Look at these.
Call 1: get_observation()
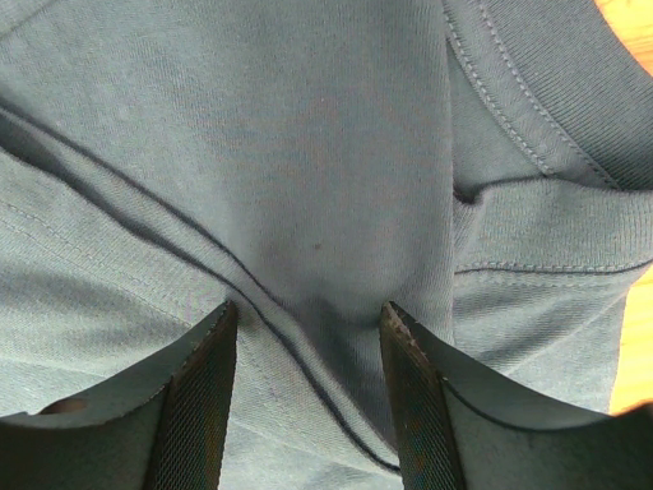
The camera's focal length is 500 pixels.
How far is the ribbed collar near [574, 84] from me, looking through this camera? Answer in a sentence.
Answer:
The scene depth at the ribbed collar near [574, 84] is 12.0 cm.
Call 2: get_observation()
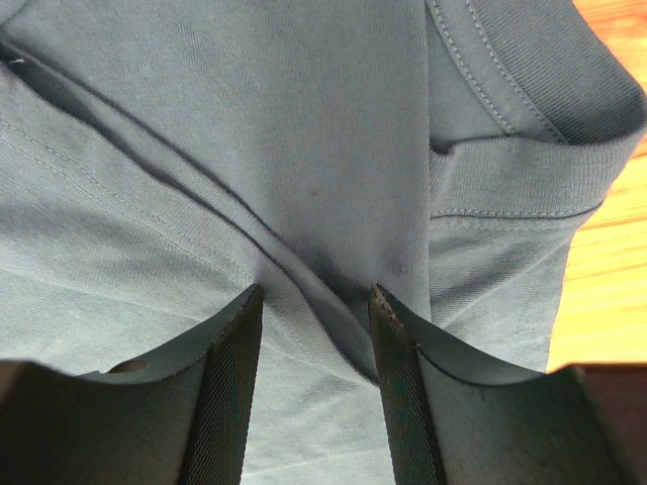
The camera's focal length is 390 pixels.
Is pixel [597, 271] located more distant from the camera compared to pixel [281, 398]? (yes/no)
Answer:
No
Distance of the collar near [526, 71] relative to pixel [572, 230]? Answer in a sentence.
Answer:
The Euclidean distance from pixel [572, 230] to the collar near [526, 71] measures 5.5 cm.
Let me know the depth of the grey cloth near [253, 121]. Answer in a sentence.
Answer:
The distance from the camera to the grey cloth near [253, 121] is 12.0 cm.
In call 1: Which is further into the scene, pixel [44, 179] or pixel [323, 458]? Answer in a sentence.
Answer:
Between pixel [323, 458] and pixel [44, 179], the one that lies farther from the camera is pixel [323, 458].
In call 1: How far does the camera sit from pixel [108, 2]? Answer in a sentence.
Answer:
In camera coordinates, pixel [108, 2] has a depth of 10.9 cm.
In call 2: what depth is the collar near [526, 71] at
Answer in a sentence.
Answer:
The range from the camera to the collar near [526, 71] is 11.2 cm.
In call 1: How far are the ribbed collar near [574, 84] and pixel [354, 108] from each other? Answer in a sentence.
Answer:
Measured point to point, the ribbed collar near [574, 84] and pixel [354, 108] are 5.4 cm apart.
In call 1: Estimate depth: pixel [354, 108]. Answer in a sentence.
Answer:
Looking through the camera, pixel [354, 108] is about 12.2 cm away.
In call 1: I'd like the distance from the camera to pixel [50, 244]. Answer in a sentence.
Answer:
The range from the camera to pixel [50, 244] is 13.3 cm.
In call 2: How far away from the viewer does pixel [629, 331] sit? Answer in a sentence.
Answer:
Seen from the camera, pixel [629, 331] lies at a depth of 16.3 cm.
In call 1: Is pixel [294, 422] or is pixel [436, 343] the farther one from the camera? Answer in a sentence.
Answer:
Of pixel [294, 422] and pixel [436, 343], the one with the larger depth is pixel [294, 422].
